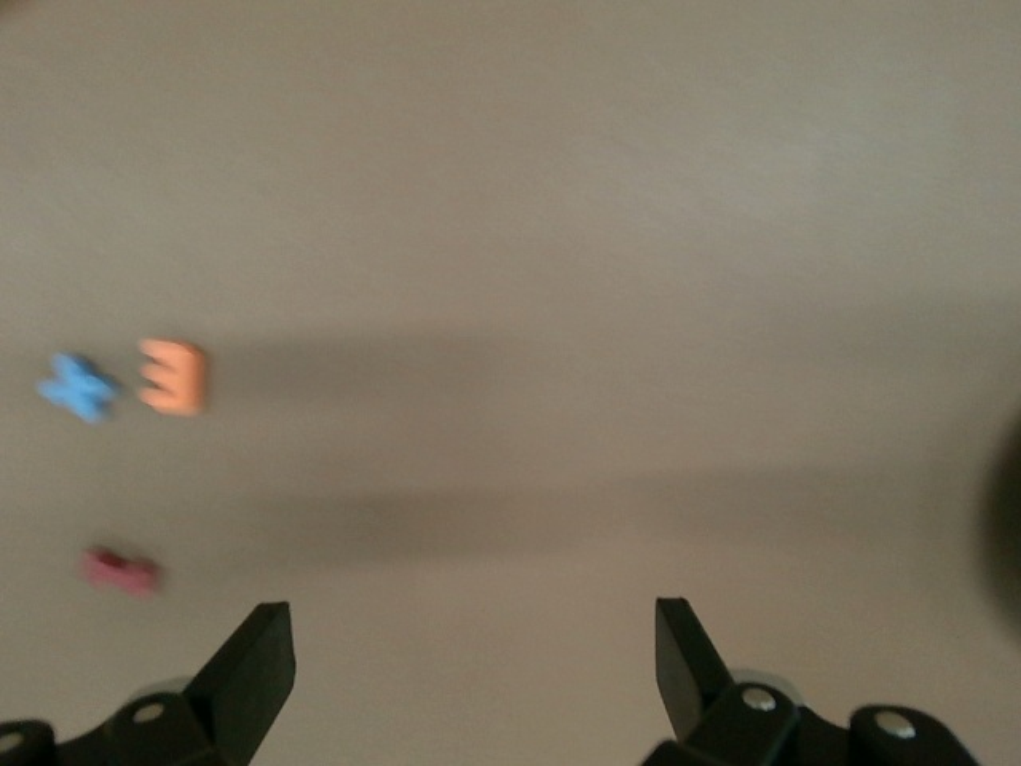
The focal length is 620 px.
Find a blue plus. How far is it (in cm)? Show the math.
Position in the image: (77, 386)
Edges: (53, 372), (109, 402)
Span in pixels = sqrt((109 - 53)^2 + (402 - 372)^2) = 64 px
Physical span: about 3.0 cm
Depth = focal length * physical span / span in pixels = 620 * 3.0 / 64 = 29.1 cm
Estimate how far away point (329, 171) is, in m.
0.277
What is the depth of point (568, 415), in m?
0.295
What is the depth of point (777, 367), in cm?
28.9
